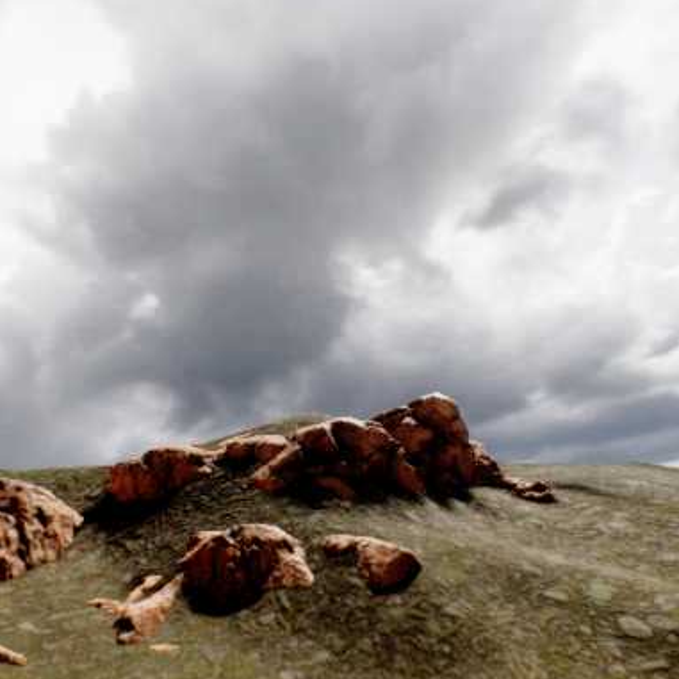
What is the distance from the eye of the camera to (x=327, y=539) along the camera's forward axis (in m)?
29.7

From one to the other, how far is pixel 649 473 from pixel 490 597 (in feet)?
194

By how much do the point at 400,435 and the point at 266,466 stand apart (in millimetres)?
13476

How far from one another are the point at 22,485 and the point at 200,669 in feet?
62.8

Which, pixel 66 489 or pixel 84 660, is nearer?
pixel 84 660

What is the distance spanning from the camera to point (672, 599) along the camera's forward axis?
2756 centimetres

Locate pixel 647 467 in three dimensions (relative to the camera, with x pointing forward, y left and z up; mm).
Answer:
(82072, -41859, -18395)

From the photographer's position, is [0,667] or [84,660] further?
[84,660]

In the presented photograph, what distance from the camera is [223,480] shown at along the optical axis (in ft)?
126

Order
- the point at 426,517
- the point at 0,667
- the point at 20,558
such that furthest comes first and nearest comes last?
the point at 426,517
the point at 20,558
the point at 0,667

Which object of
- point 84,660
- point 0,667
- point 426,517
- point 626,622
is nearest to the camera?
point 0,667

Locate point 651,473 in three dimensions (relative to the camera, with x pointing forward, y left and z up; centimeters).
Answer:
(7560, -3901, -1762)

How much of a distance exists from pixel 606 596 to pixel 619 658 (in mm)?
4729

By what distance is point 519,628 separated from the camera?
24419 mm

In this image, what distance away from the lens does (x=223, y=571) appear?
2782 centimetres

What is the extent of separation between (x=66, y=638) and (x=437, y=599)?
16684mm

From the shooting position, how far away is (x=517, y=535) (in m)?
36.7

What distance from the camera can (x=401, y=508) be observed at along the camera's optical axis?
117 feet

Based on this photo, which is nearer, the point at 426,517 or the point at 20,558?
the point at 20,558

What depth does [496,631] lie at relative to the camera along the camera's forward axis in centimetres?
2392

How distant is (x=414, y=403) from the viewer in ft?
161

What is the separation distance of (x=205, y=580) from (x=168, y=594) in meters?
1.98

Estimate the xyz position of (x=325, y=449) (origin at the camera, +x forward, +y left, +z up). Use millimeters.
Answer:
(38101, 1136, -7735)
